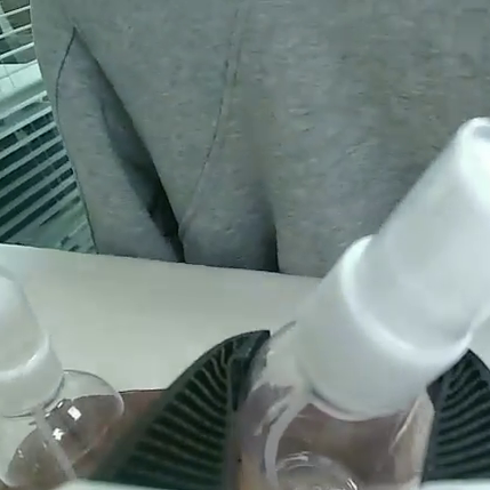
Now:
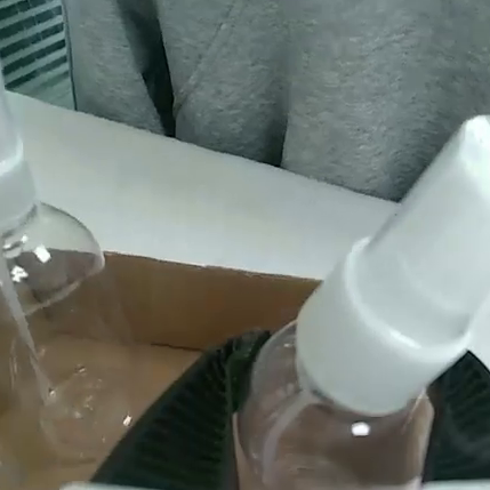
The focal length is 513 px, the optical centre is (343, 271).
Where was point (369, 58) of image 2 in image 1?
[333, 170]
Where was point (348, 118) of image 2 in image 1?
[327, 219]
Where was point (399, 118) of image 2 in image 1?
[370, 212]
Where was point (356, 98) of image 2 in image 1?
[330, 203]
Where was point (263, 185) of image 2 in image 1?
[263, 290]
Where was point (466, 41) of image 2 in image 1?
[410, 143]
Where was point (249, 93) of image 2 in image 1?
[239, 213]
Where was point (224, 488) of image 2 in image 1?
on the gripper
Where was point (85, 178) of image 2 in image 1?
[108, 314]
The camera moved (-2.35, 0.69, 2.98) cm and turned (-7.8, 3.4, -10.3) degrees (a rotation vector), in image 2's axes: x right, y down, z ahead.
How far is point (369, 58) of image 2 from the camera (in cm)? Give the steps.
In image 1: (333, 170)
Lens distortion: small
Without the rotation = (333, 170) rotated by (7.8, -3.4, 10.3) degrees = (327, 92)
Parallax in x = 327 - 369 = -42 px
Pixels from centre = 327 - 343 = -16 px
Depth = (focal length × move right - pixels from centre × move ahead) / parallax = (513 × (-2.35) - (-16) × 2.98) / (-42) = (-1205.55 - (-47.68)) / (-42) = -1157.87 / (-42) = 27.6 cm
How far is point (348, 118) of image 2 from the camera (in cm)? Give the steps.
In image 1: (327, 219)
Lens distortion: small
Without the rotation = (327, 219) rotated by (7.8, -3.4, 10.3) degrees = (312, 142)
Parallax in x = 312 - 348 = -36 px
Pixels from centre = 312 - 343 = -31 px
Depth = (focal length × move right - pixels from centre × move ahead) / parallax = (513 × (-2.35) - (-31) × 2.98) / (-36) = (-1205.55 - (-92.38)) / (-36) = -1113.17 / (-36) = 30.9 cm
